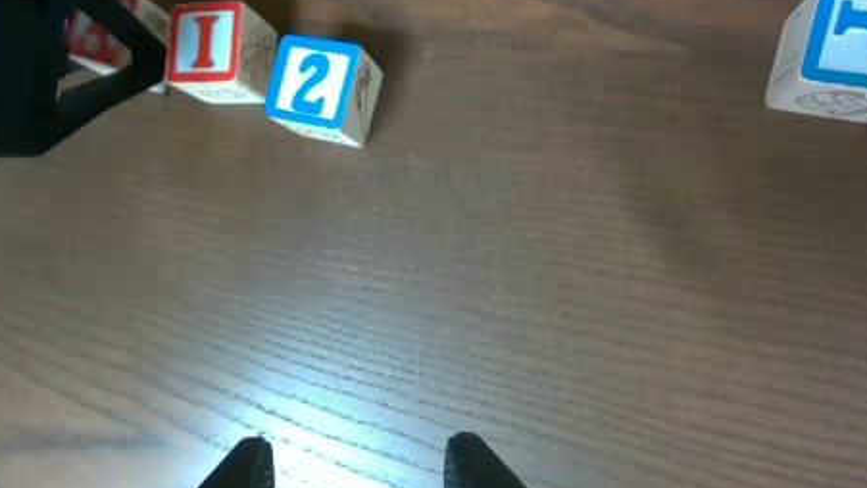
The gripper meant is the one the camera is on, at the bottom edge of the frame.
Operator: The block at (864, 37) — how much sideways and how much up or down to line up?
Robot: 13cm right, 6cm up
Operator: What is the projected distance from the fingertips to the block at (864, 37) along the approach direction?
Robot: 10cm
